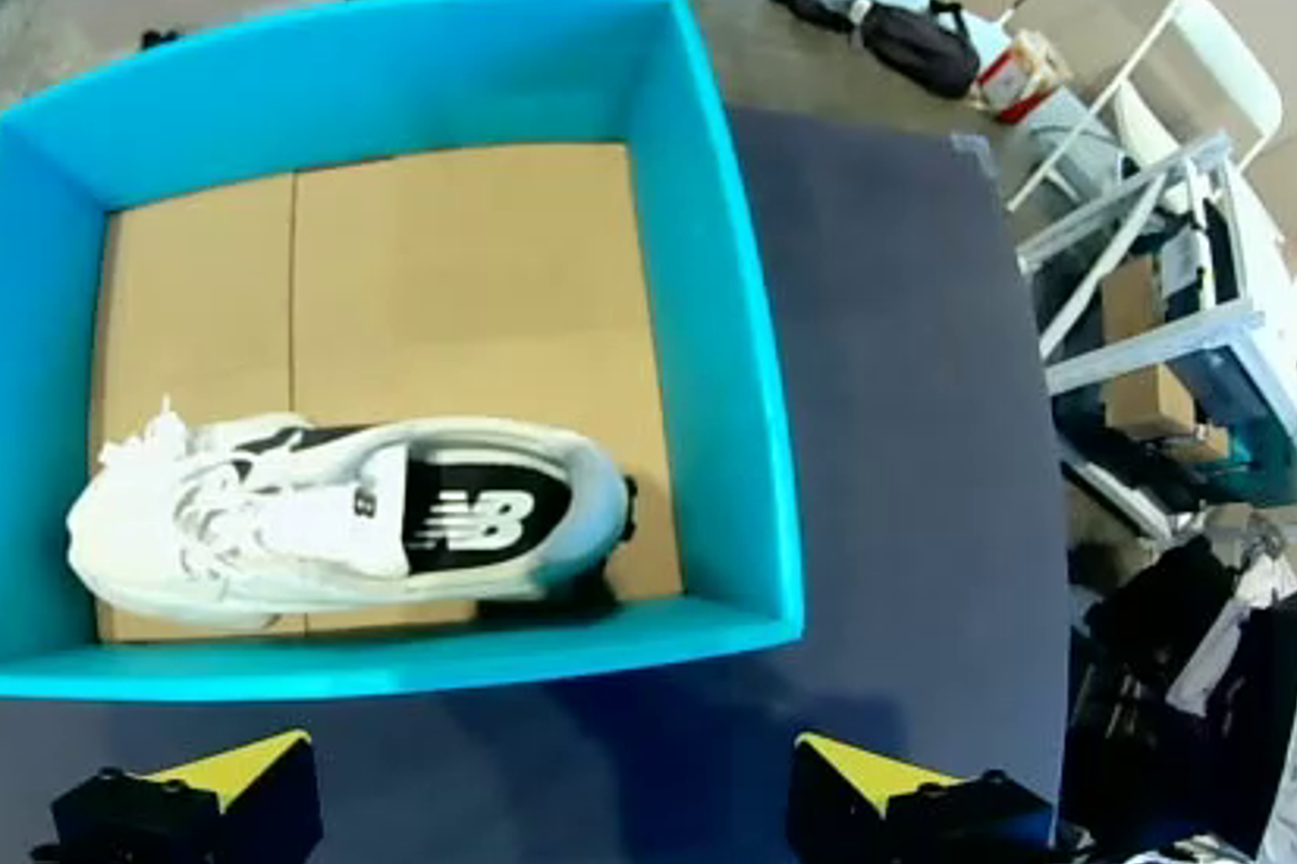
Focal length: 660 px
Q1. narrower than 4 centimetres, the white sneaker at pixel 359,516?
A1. nope

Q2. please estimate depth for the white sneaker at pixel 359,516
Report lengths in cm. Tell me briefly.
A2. Measured from the camera, the white sneaker at pixel 359,516 is 25.2 centimetres away.

